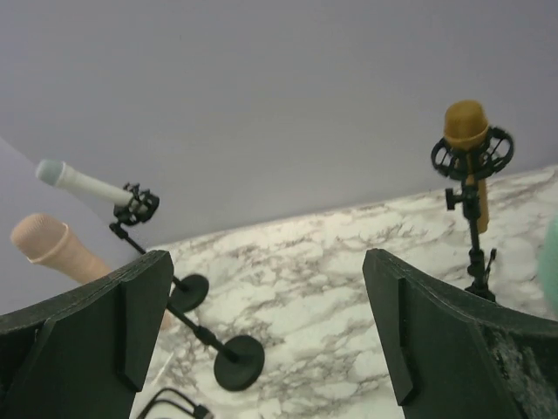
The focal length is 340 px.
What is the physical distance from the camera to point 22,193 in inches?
33.52

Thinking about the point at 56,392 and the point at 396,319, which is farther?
the point at 396,319

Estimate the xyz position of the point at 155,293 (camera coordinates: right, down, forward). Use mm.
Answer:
(-47, 31, 128)

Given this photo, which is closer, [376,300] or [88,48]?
[376,300]

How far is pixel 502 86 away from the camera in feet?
1.934

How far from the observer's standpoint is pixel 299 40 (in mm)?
583

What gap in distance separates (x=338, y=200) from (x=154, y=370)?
57.9cm

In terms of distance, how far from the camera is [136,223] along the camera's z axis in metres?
0.707

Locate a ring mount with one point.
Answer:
(472, 157)

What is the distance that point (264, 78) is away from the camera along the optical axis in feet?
2.107

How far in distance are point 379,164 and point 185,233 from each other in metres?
0.608

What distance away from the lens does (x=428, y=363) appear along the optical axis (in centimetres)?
8.5

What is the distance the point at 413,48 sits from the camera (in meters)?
0.565

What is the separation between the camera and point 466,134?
0.406 meters

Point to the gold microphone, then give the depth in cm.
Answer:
(467, 131), 40.3 cm

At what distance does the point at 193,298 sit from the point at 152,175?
32.9 centimetres

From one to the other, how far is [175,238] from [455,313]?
1.056 metres

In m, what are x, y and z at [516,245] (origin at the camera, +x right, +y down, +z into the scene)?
(0.420, 0.061, 0.604)

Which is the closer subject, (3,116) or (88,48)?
(88,48)
